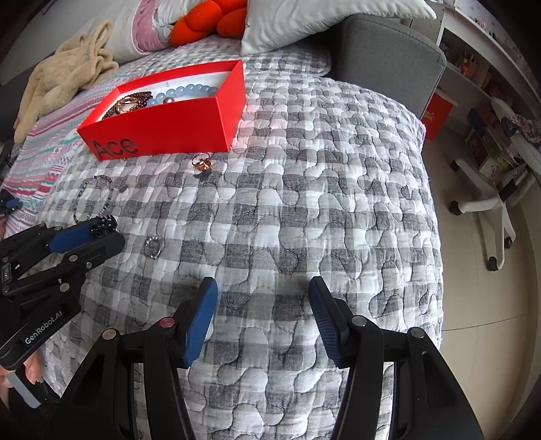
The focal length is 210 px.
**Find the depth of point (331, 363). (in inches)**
4.0

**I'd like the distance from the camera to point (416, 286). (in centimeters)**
12.0

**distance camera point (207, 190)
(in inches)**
6.2

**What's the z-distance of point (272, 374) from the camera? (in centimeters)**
9.9

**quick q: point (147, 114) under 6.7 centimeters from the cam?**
nope

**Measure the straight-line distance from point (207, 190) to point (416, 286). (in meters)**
0.179

